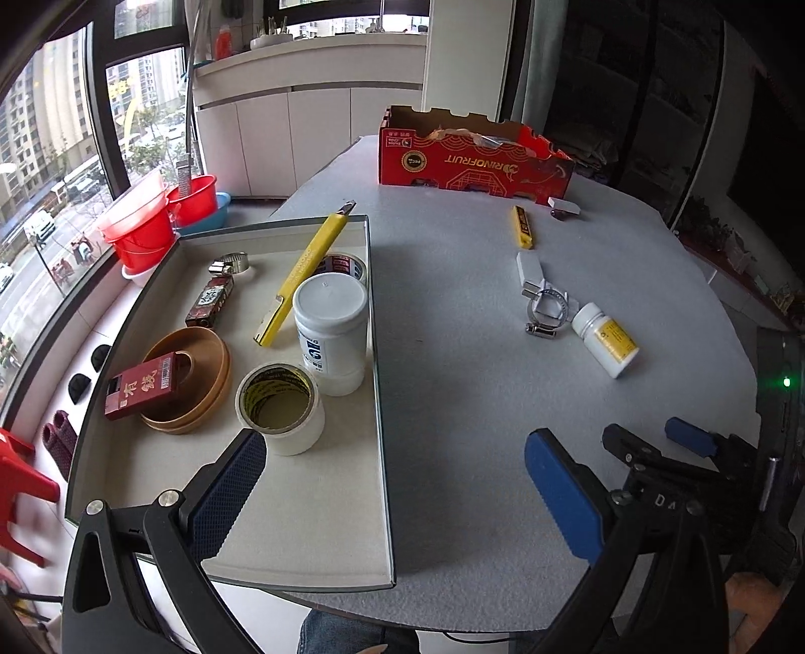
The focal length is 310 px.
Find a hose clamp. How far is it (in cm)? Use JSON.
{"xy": [232, 262], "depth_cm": 24.4}
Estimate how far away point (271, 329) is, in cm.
20.4
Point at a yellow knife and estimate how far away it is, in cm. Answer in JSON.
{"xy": [304, 268], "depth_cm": 20.6}
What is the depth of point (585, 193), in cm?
48.3
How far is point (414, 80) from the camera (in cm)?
83.7
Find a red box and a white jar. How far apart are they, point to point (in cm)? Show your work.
Red box: at (143, 385), depth ≈ 15.2 cm
White jar: at (330, 331), depth ≈ 14.3 cm
Gap across the image ≈ 13.8 cm
Depth gap = 15.2 − 14.3 = 0.9 cm
Distance = √(gap across the image² + depth gap²) = √(13.8² + 0.9²) = 13.8 cm
